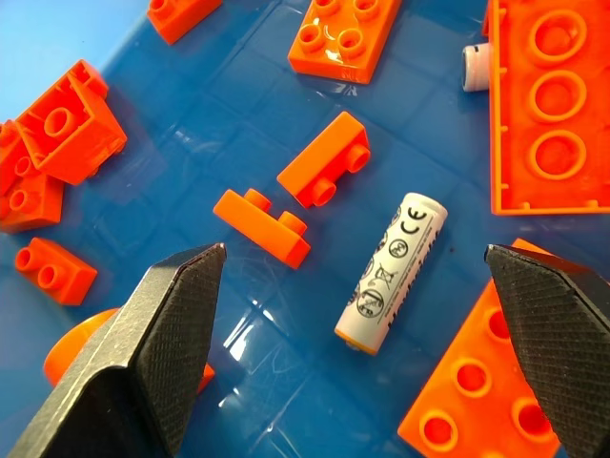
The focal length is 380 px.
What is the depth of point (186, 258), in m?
0.085
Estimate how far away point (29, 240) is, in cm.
16.8
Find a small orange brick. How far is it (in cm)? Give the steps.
Location: (324, 172)
Edge pixels: (294, 197), (365, 127)
Size in pixels = sqrt((365 - 294)^2 + (197 - 127)^2) = 100 px
Physical size ≈ 3.3 cm
Depth = focal length * physical size / size in pixels = 380 * 3.3 / 100 = 12.5 cm
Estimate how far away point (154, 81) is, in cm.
17.5
